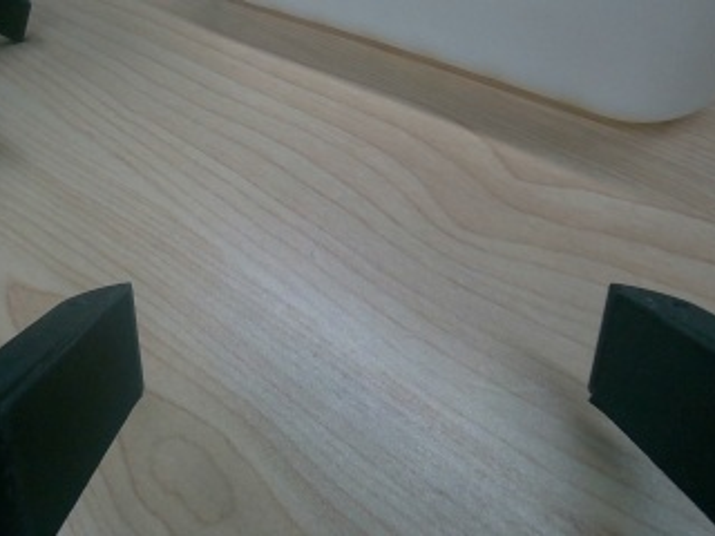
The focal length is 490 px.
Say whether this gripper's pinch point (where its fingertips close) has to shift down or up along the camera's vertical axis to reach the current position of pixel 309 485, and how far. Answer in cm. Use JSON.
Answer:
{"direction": "down", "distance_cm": 4.1}

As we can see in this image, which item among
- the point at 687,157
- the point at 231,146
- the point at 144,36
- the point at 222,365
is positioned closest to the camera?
the point at 222,365

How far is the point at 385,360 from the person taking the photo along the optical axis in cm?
11.9

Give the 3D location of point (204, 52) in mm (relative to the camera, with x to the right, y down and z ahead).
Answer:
(-66, -93, 203)

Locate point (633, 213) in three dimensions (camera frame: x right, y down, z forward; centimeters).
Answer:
(7.4, -1.5, 13.6)

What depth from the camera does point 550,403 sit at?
111 millimetres

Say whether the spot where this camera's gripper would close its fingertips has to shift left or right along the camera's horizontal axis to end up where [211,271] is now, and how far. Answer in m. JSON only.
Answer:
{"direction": "left", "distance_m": 0.043}

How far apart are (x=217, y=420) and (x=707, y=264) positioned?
0.126 m

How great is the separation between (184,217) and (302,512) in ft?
0.312

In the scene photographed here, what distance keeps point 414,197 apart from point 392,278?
2.9 cm

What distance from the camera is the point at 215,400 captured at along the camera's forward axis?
117 millimetres

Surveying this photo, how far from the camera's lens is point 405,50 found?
0.615 feet

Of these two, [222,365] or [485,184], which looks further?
[485,184]

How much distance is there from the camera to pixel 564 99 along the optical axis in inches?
6.02

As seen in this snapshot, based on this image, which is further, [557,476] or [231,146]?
[231,146]

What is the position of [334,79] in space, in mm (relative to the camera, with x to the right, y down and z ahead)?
(-9, -71, 182)

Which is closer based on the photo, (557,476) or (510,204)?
(557,476)

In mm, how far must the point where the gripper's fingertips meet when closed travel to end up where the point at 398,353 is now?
19

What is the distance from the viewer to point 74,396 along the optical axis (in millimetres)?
68

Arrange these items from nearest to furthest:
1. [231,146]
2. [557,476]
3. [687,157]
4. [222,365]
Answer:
[557,476]
[222,365]
[687,157]
[231,146]

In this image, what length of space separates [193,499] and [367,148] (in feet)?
0.371

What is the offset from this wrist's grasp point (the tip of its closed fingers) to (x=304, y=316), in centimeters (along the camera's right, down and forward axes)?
(-1.4, 0.6, 1.5)

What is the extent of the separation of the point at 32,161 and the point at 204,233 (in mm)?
87

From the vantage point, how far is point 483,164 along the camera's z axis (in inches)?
5.96

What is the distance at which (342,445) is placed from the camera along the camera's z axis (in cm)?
10.9

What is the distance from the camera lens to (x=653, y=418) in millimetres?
81

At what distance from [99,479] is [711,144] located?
187 millimetres
